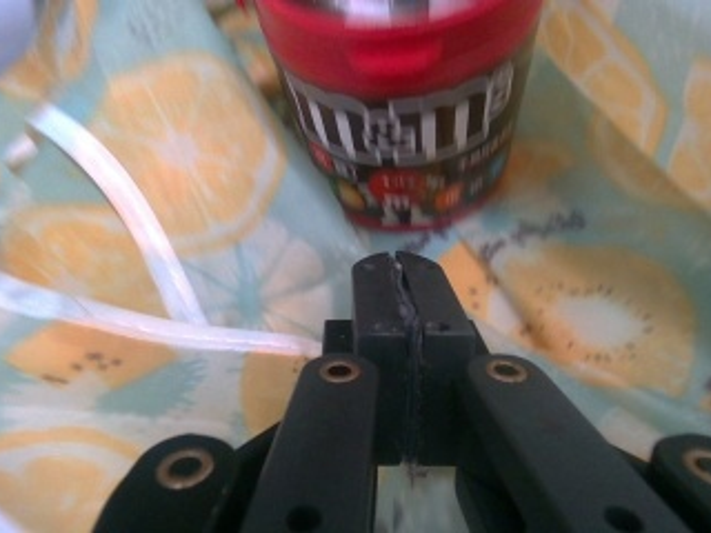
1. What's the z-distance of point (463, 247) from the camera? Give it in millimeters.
Somewhere near 141 millimeters.
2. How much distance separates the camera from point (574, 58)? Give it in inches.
It's 5.1 inches away.
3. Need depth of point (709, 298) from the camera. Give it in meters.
The depth is 0.115 meters.
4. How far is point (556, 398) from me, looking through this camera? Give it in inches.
Looks like 2.6 inches.
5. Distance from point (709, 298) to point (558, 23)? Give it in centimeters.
approx 8.0 centimeters
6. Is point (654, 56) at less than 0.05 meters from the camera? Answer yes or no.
No.
